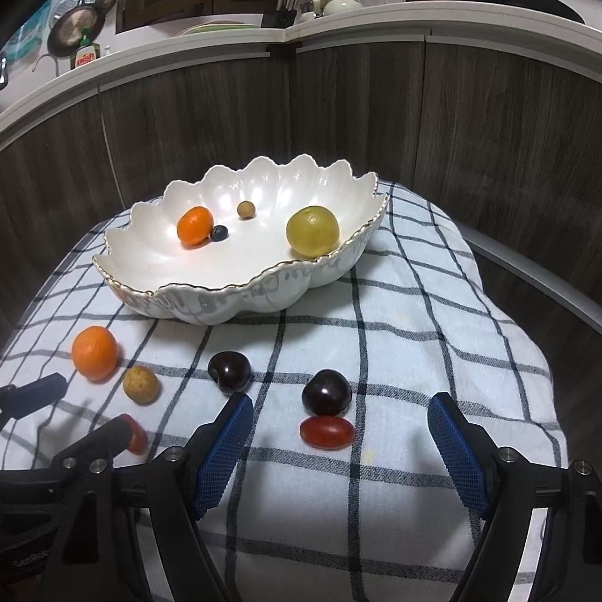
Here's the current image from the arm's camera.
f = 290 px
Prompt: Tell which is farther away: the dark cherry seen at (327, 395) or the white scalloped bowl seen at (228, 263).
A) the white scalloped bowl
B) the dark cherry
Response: A

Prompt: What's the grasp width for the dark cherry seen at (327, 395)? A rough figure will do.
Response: 27 mm.

